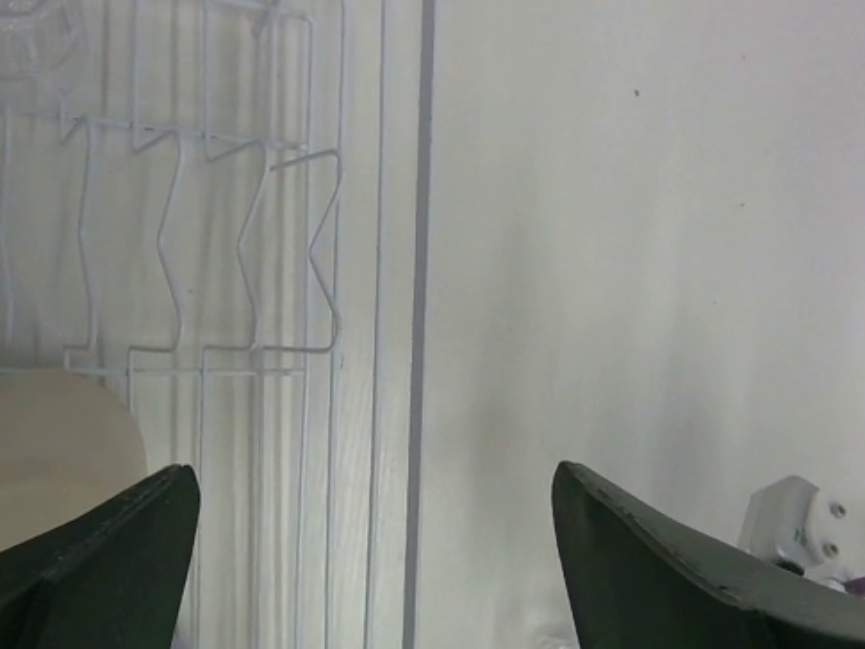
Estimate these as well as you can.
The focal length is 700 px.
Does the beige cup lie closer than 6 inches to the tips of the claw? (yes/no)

yes

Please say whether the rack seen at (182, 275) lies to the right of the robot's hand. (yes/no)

no

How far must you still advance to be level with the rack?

7.1 inches

